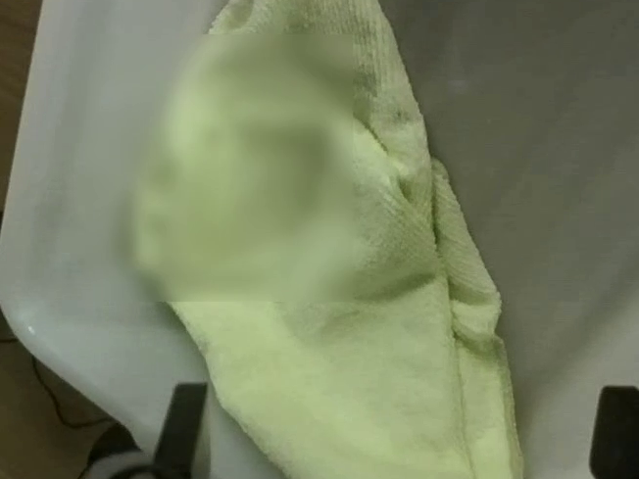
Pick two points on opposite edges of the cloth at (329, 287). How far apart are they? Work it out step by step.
Physical span ≈ 14.1 cm
Edges: (195, 342), (468, 231)
Span in the image = √((468 − 195)² + (342 − 231)²) = 295 px
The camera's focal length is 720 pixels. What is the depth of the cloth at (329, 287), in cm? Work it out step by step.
Distance from the camera = focal length × physical span ÷ span in the image = 720 × 14.1 ÷ 295 = 34.4 cm
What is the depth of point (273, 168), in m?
0.332
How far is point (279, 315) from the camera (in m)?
0.350
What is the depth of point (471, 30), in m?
0.286
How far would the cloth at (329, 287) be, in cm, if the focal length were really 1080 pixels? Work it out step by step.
Distance from the camera = focal length × physical span ÷ span in the image = 1080 × 14.1 ÷ 295 = 51.6 cm
